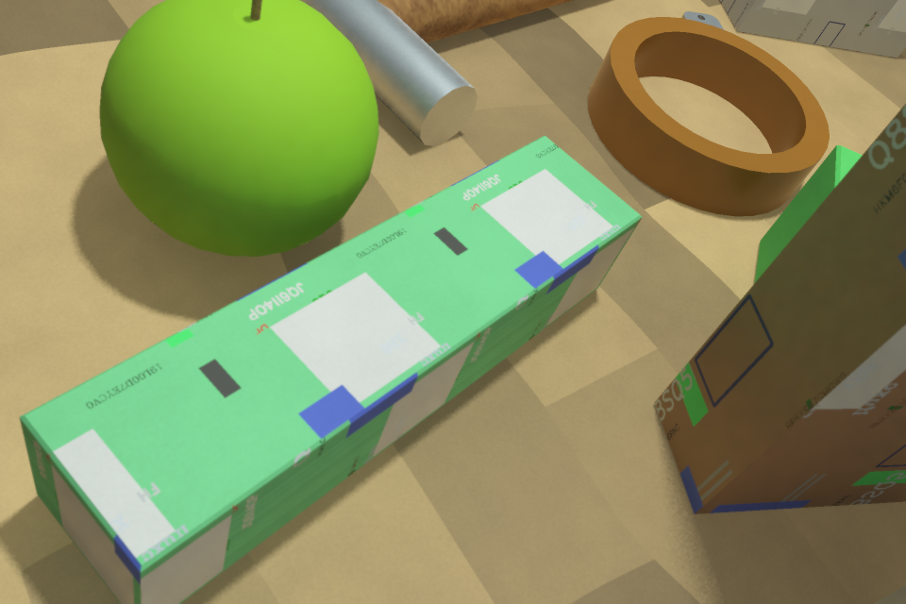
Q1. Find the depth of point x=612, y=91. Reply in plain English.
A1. Depth: 338 mm.

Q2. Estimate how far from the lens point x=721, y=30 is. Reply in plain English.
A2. Approximately 382 mm.

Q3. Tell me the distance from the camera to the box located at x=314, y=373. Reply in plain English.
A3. Roughly 199 mm.

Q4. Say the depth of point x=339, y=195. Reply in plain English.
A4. I'd estimate 235 mm.

